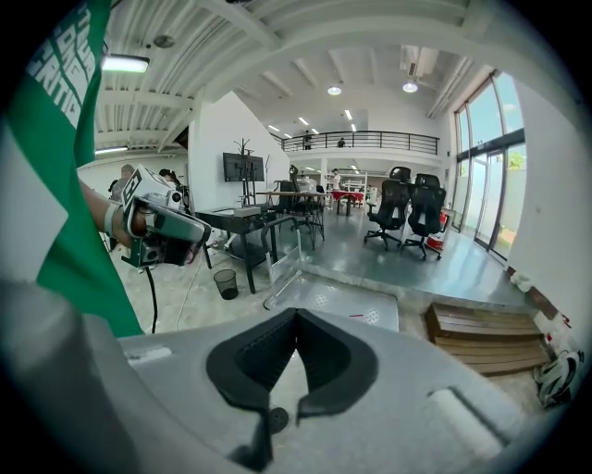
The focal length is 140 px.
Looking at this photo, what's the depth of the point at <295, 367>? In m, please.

Around 0.772 m

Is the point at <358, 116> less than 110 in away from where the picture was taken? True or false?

False

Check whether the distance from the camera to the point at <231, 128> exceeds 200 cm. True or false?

True

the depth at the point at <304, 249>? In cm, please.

Around 191.1 cm

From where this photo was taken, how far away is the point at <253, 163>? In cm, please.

Around 337.9 cm

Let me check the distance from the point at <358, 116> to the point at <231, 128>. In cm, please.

Around 631.7 cm

